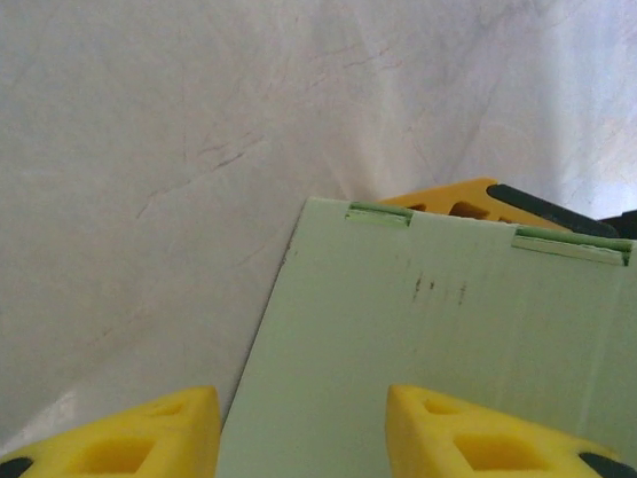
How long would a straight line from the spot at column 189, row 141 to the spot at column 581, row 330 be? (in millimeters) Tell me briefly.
Just about 92 millimeters.

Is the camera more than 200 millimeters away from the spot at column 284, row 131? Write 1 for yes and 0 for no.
0

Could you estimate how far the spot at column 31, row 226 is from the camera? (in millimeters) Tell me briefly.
Around 83 millimeters.

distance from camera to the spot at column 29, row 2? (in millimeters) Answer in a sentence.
I'd say 76 millimeters.

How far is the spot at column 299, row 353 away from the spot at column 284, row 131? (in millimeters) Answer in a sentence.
The distance is about 60 millimeters.

